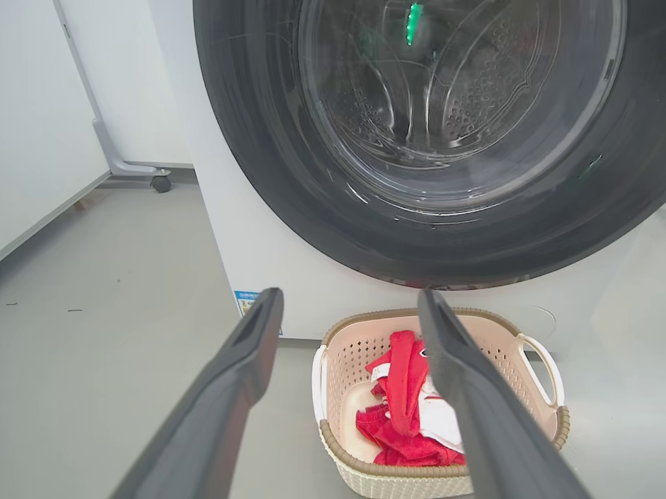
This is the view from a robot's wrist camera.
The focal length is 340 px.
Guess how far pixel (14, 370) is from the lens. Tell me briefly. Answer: Pixel (14, 370) is at a depth of 47.9 cm.
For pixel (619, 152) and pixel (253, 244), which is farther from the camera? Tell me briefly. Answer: Between pixel (619, 152) and pixel (253, 244), the one lying at greater depth is pixel (253, 244).
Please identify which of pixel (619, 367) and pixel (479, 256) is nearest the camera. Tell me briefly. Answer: From the camera's viewpoint, the closer of pixel (619, 367) and pixel (479, 256) is pixel (479, 256).
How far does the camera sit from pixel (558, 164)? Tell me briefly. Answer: Pixel (558, 164) lies at roughly 35.4 cm from the camera.
